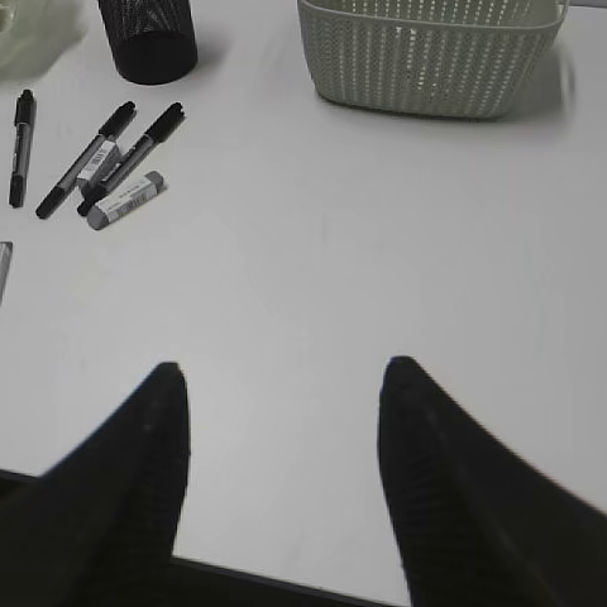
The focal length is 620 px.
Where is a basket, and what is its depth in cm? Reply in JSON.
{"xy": [435, 57], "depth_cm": 45.0}
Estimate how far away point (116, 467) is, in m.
0.081
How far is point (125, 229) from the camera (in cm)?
43.6
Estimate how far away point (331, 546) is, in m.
0.305
